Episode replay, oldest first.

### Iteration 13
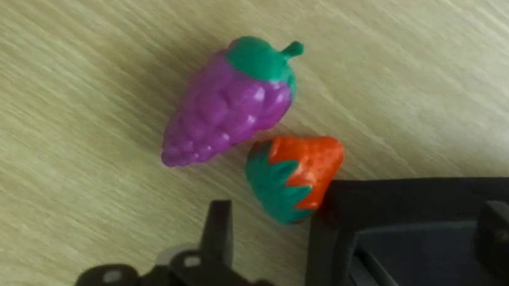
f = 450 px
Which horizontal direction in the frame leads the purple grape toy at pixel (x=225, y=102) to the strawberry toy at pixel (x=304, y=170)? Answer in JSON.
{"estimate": "right"}
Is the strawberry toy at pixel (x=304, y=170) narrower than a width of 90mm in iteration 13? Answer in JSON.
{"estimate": true}
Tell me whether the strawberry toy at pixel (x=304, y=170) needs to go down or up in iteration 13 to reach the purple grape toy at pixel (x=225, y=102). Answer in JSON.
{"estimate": "up"}

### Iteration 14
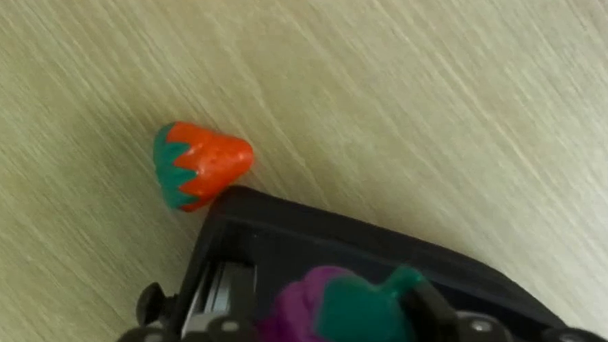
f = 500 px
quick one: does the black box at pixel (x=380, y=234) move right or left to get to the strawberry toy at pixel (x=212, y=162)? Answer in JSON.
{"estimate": "left"}
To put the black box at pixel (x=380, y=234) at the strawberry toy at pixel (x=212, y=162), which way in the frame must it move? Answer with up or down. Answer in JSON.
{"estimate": "up"}
